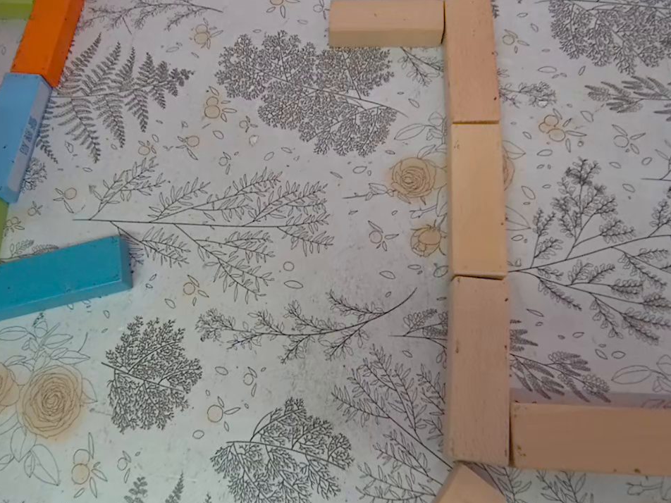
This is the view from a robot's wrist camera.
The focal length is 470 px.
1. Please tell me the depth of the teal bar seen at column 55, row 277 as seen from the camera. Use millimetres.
272 millimetres
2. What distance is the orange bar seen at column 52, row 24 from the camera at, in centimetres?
33.8 centimetres
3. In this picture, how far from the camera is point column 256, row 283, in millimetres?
284 millimetres
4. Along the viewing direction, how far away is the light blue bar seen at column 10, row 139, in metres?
0.305 metres
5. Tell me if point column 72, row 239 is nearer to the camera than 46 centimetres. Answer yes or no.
Yes
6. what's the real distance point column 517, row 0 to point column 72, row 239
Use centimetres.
33.6 centimetres
